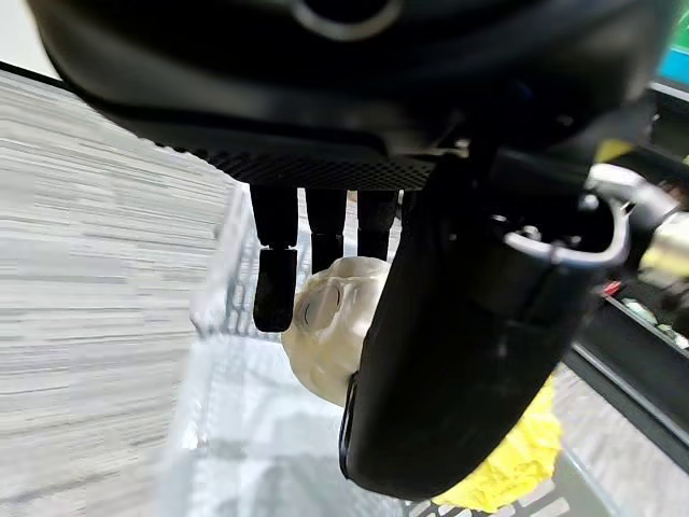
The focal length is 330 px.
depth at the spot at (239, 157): 0.073 metres
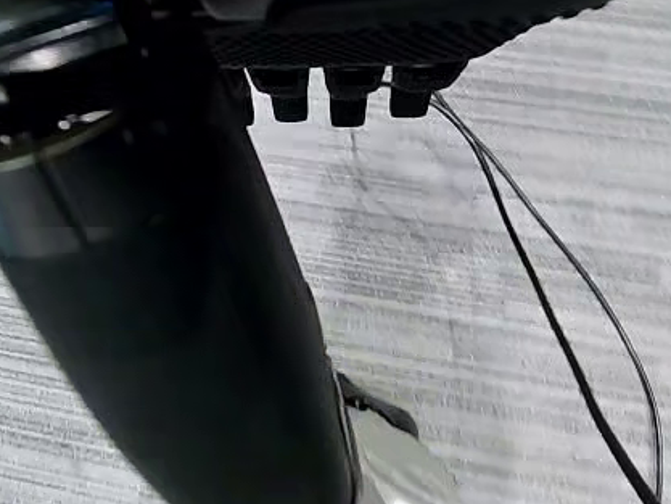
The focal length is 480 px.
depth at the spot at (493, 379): 0.607 metres
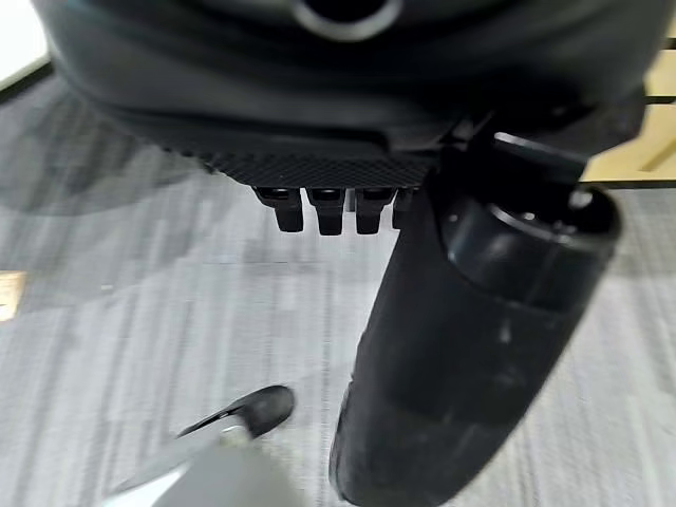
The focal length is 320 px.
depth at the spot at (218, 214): 0.769 metres
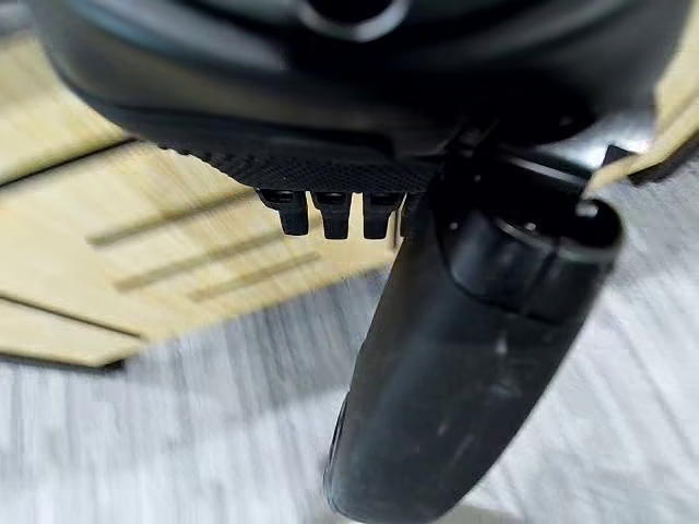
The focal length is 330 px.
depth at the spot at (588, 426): 0.572 metres
